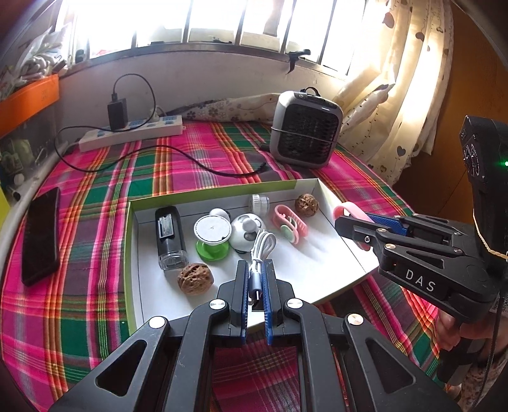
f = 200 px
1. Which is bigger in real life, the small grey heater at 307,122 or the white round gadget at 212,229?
the small grey heater
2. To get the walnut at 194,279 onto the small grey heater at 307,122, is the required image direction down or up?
up
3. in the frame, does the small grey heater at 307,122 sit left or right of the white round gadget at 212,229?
right
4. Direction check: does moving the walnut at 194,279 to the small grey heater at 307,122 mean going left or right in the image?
right
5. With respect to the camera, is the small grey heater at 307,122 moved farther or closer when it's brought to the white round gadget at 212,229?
closer
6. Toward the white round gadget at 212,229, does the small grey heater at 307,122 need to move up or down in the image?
down
